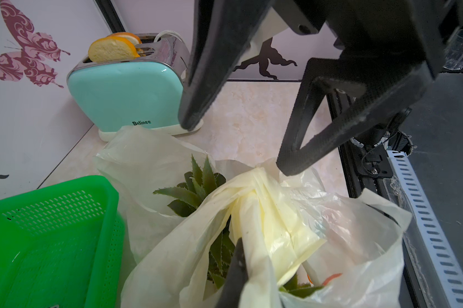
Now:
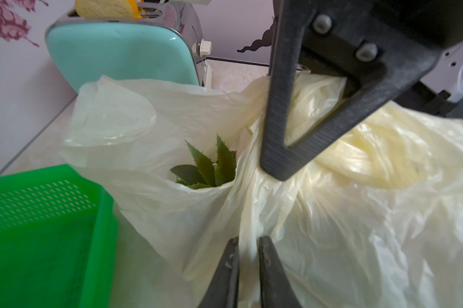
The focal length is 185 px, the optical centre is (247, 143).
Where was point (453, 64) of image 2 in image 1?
hidden
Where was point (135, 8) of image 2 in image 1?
[133, 50]
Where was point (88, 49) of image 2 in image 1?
[98, 86]
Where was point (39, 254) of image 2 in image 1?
[63, 254]
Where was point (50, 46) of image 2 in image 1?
[71, 87]
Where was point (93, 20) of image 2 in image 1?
[102, 63]
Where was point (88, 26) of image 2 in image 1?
[98, 68]
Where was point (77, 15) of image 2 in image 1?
[90, 60]
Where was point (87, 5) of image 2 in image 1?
[97, 52]
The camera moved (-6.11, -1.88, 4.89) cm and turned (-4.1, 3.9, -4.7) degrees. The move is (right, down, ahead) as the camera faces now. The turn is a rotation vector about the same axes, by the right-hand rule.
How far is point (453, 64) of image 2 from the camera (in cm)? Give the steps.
Match in image 1: hidden, so can't triangulate
Depth ≈ 26.8 cm
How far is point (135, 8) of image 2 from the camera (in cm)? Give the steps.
Match in image 1: (133, 50)
Lens distortion: small, but non-square pixels can throw off triangulation
Depth ≈ 32.0 cm
